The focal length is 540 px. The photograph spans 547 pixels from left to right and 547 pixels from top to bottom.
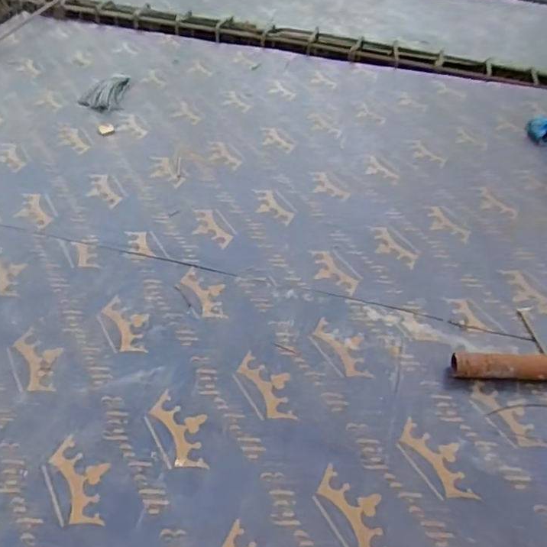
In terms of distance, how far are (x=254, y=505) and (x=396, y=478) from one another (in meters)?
0.24

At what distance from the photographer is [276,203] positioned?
137.5 cm

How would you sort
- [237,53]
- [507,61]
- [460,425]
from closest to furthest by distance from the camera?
[460,425] < [507,61] < [237,53]

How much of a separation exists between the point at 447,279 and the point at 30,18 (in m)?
1.91

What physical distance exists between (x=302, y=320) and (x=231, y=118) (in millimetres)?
812

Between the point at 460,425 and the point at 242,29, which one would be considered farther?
the point at 242,29

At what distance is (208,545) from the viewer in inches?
31.29

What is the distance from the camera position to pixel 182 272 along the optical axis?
1.20 meters

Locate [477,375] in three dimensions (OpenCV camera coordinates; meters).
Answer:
(0.383, 0.191, 0.991)

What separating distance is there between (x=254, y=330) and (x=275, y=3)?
1735mm

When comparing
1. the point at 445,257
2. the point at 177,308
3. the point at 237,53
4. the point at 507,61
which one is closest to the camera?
the point at 177,308

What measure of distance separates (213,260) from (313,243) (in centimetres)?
23.7

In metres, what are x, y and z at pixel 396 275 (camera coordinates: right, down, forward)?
(0.276, 0.005, 1.201)

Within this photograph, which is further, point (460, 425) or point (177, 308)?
point (177, 308)

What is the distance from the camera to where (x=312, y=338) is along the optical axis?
1069 mm

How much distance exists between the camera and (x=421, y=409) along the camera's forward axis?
0.96m

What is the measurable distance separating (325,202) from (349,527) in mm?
812

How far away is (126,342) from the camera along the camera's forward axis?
1.05m

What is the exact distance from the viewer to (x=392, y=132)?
1589 millimetres

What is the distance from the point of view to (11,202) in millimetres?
1350

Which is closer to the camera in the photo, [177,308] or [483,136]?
[177,308]

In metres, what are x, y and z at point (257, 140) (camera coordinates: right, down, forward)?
(-0.044, -0.384, 1.562)

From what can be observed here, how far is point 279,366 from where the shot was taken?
3.350 ft
